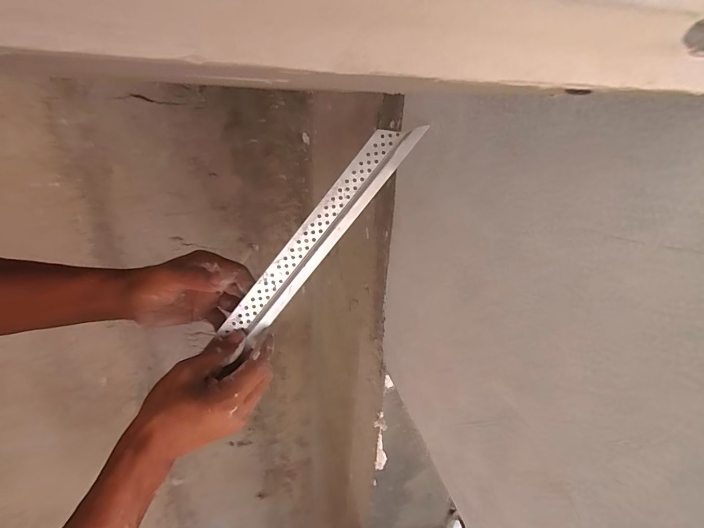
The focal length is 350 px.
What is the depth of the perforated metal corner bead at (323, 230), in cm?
35.5
